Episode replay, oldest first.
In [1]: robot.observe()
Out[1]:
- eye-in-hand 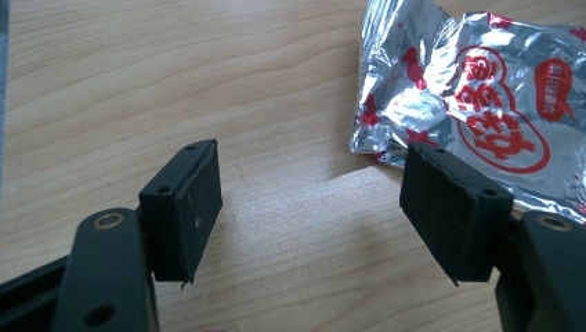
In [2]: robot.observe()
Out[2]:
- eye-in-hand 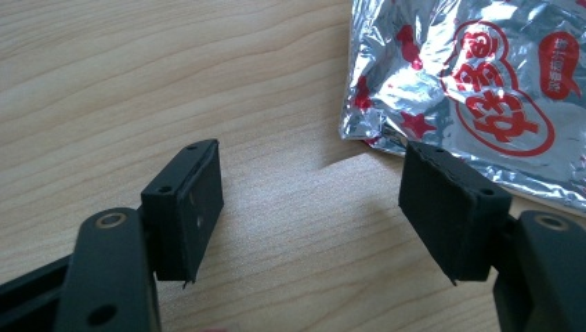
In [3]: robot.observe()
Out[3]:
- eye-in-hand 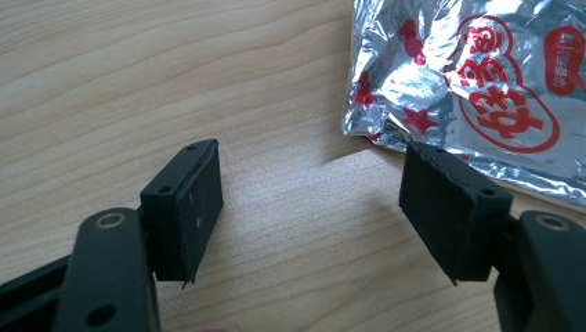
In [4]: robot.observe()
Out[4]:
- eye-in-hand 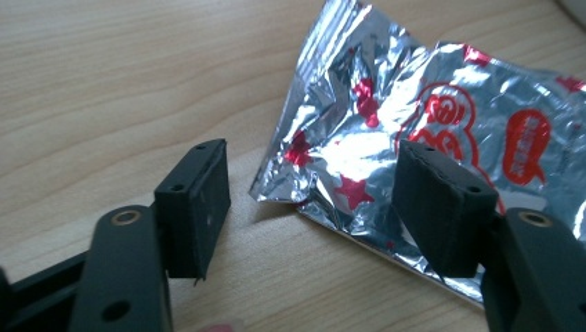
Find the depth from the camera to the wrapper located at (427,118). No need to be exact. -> Approximately 13 centimetres
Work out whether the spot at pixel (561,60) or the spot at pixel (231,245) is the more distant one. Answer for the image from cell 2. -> The spot at pixel (561,60)
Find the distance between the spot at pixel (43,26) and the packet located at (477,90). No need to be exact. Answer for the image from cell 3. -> Approximately 20 centimetres
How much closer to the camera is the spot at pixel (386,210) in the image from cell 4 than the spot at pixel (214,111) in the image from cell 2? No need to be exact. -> 3 centimetres
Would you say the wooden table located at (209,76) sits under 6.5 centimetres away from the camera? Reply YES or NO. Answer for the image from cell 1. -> NO
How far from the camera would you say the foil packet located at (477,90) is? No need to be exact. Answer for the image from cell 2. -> Approximately 14 centimetres
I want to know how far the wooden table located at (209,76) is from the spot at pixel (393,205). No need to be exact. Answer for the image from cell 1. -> Approximately 10 centimetres
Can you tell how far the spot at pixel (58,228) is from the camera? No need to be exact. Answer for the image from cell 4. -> Approximately 10 centimetres
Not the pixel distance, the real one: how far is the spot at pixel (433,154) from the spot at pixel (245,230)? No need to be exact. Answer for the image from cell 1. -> Approximately 7 centimetres
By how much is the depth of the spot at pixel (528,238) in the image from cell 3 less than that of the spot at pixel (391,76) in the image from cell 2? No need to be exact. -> 7 centimetres
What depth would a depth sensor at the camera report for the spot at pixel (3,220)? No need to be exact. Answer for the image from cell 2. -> Approximately 10 centimetres
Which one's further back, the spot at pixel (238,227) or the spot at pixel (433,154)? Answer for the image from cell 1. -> The spot at pixel (238,227)
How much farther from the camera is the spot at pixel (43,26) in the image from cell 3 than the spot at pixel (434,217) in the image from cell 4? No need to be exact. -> 6 centimetres
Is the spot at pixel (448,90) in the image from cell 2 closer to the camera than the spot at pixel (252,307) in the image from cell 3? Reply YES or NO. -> NO
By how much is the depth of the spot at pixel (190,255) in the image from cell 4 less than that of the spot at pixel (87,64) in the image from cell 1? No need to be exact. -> 7 centimetres
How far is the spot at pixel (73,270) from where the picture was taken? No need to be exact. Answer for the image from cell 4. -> Approximately 6 centimetres
